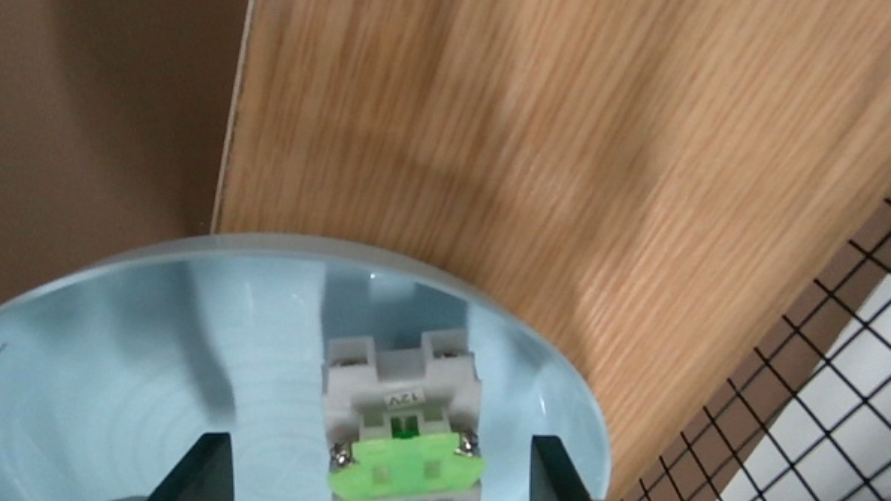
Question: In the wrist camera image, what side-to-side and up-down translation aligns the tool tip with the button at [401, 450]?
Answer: 0.7 cm right and 2.1 cm up in the gripper frame.

